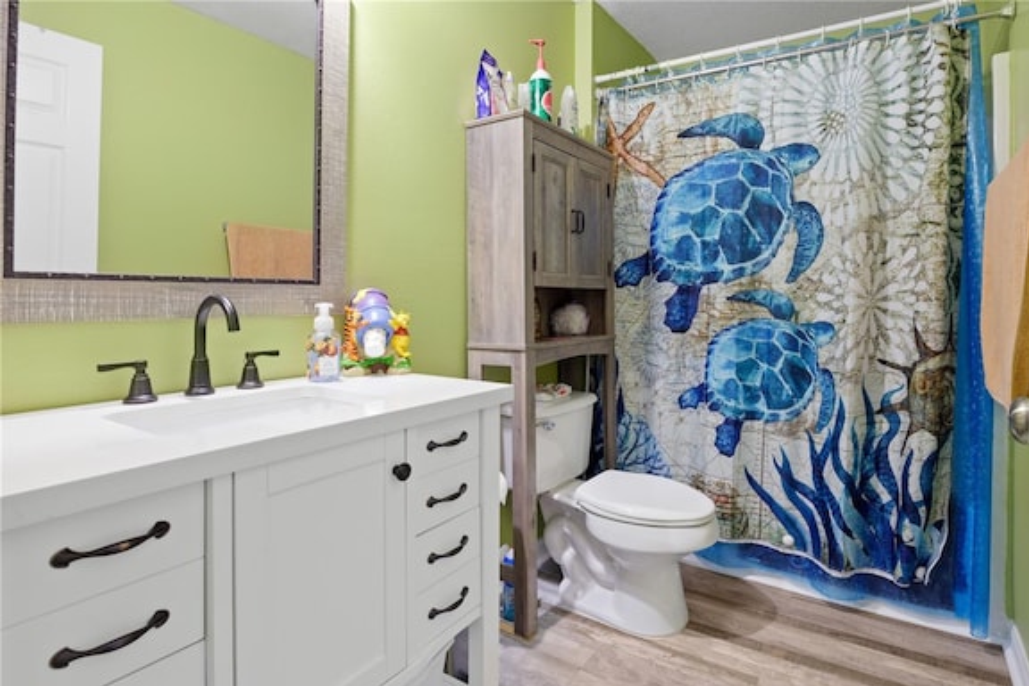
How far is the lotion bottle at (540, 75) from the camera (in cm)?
199.2
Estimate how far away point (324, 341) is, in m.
1.359
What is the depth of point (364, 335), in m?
1.490
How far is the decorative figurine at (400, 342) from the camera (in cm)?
156.9
